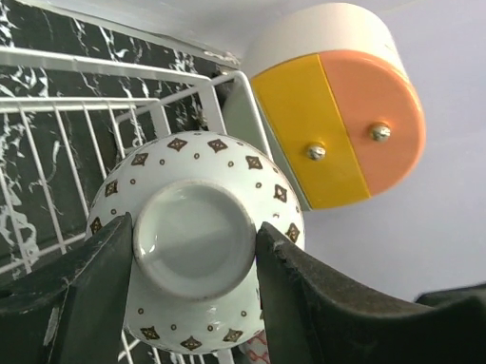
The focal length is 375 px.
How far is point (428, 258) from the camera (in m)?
0.665
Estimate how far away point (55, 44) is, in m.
0.319
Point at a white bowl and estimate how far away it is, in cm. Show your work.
Position in the image: (206, 163)
Opposite edges: (158, 139), (244, 341)
Apparent size = √((244 − 158)² + (341 − 139)²) = 220 px
True size ≈ 9.9 cm
Depth = focal length × true size ÷ apparent size = 375 × 9.9 ÷ 220 = 16.9 cm
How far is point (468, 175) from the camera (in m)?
0.623
